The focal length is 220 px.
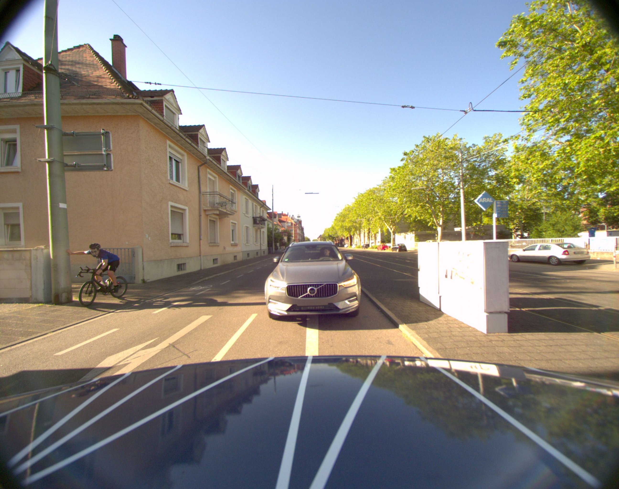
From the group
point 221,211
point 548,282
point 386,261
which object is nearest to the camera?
point 548,282

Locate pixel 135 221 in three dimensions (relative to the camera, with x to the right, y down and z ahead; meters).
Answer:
(-7.39, -1.07, 9.18)

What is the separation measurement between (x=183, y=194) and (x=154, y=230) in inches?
125

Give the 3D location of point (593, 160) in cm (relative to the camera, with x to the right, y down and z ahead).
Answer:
(1591, -487, 1222)

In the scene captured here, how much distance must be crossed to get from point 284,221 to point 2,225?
7012 centimetres

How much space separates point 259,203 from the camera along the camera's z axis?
2920 centimetres

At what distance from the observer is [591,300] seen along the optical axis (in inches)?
212

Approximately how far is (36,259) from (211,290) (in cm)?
462

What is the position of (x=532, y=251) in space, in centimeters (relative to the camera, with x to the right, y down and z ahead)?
(1551, 34, 1520)

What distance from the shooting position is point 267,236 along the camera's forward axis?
34.7 meters

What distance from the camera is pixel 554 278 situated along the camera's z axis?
8.48 m

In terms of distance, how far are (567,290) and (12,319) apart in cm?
1462

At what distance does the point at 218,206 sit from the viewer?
643 inches

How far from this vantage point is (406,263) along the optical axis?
596 inches

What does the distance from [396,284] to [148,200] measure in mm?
11093

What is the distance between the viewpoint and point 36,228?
364 inches

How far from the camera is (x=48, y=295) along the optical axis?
19.6ft

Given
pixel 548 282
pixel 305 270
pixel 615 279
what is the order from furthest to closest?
pixel 615 279 > pixel 548 282 > pixel 305 270

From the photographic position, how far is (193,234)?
1328cm

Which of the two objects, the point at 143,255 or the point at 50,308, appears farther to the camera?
the point at 143,255

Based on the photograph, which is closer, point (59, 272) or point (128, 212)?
point (59, 272)

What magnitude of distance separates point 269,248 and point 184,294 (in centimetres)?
3112

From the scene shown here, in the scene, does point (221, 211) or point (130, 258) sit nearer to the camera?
point (130, 258)
